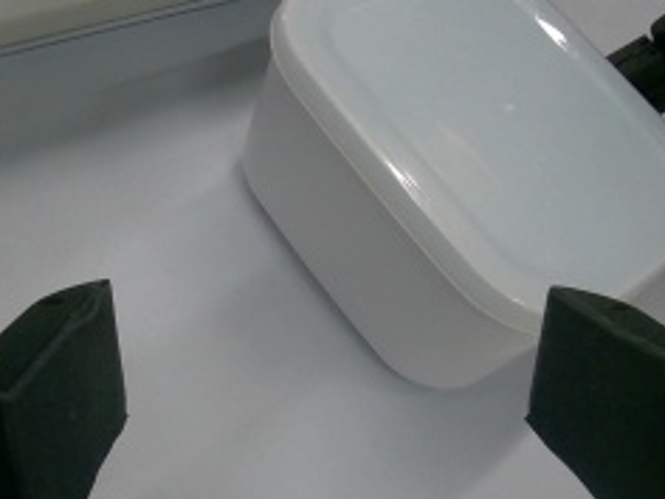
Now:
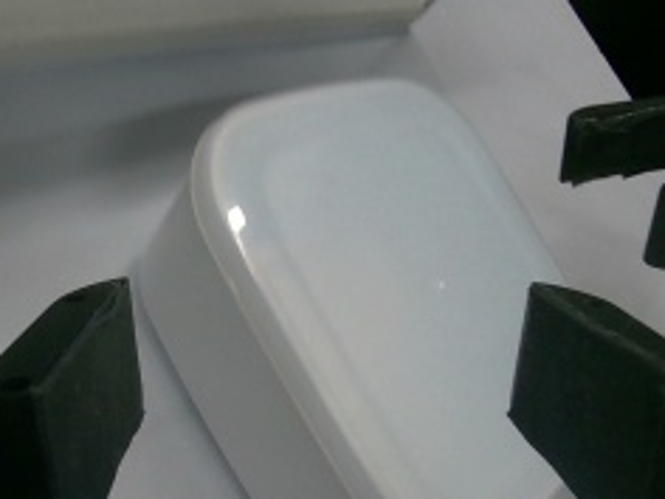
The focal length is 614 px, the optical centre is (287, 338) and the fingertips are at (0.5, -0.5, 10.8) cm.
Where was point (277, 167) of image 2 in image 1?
[343, 16]
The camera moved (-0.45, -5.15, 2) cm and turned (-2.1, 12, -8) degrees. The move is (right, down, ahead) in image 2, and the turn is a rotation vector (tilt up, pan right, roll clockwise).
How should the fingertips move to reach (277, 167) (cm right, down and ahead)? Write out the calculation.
Match in image 1: (343, 16)
Lens distortion: small
Without the rotation = (343, 16) rotated by (2.1, -12, 8) degrees = (261, -9)
Disparity in y = -9 - 167 = -176 px
Pixels from centre = -9 - 338 = -347 px
Depth = (focal length * move down - pixels from centre * move ahead) / disparity = (614 * (-5.15) - (-347) * 2) / (-176) = (-3162.1 - (-694)) / (-176) = -2468.1 / (-176) = 14.0 cm
Right of the camera = (x - centre x) * depth / focal length = (277 - 287) * 14.0 / 614 = -0.2 cm
Down from the camera = (y - centre y) * depth / focal length = (167 - 338) * 14.0 / 614 = -3.9 cm
From the fingertips = (right, down, depth) - fingertips = (-0.2, -3.9, 14.0) - (0.5, -0.5, 10.8) = (-0.7, -3.4, 3.2) cm
Between the fingers? no
